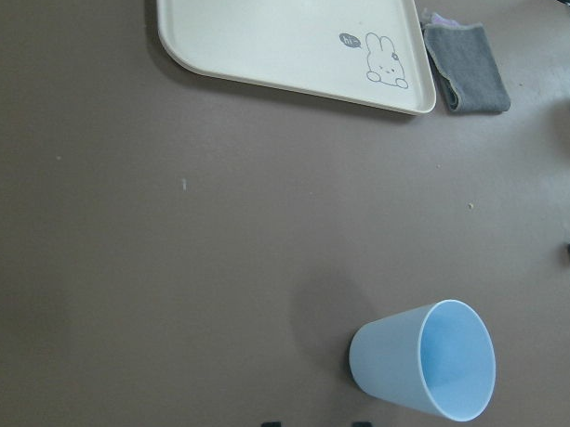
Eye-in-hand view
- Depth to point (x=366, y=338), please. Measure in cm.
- Roughly 32.2cm from the viewpoint.
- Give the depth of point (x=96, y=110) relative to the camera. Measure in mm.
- Estimated at 292mm.
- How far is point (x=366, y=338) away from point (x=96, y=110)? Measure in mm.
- Straight line: 250mm.
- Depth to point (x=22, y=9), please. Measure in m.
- It's about 0.286m away.
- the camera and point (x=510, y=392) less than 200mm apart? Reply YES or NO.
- NO.
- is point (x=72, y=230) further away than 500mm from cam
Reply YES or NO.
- NO.
